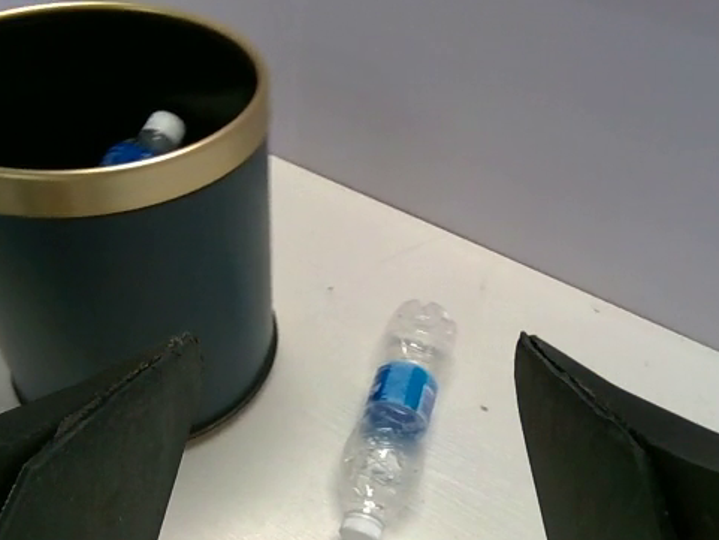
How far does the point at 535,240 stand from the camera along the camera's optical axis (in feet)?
2.23

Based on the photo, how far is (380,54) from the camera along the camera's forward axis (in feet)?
2.12

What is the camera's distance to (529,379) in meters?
0.14

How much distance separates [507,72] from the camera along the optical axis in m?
0.59

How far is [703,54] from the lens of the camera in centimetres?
49.4

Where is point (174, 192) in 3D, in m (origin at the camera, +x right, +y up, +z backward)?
(-0.102, 0.043, -0.326)

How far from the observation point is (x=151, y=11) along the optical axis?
451 mm

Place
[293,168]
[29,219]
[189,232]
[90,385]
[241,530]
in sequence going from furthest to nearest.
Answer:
[293,168], [241,530], [189,232], [29,219], [90,385]

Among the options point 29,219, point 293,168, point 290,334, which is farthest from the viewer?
point 293,168

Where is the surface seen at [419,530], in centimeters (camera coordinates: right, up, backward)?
(4.8, -20.9, -46.3)

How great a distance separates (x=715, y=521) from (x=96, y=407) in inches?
3.55

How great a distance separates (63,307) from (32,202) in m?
0.08

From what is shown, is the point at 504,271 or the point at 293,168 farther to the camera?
the point at 293,168

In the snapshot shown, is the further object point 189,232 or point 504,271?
point 504,271

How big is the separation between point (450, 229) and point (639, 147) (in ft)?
0.80

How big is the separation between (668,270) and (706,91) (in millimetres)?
195

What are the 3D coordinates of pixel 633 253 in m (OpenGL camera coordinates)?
(0.300, 0.018, -0.629)

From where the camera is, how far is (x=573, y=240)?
657 mm

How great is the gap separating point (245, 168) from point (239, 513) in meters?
0.27

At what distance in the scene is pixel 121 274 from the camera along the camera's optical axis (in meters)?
0.35

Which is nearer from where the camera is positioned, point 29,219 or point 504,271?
point 29,219

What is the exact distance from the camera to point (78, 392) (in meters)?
0.10

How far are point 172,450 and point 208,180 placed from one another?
0.23m
